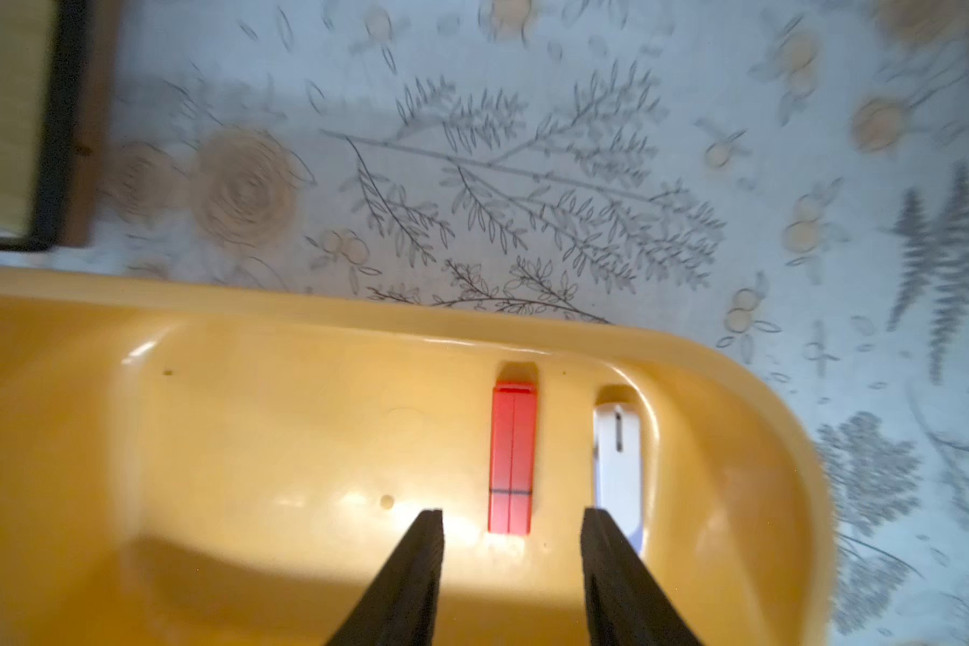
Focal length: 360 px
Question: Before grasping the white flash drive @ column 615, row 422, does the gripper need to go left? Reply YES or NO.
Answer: NO

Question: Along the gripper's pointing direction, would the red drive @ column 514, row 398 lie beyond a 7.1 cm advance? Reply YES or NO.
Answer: NO

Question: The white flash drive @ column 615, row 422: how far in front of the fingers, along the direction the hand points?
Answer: around 43 mm

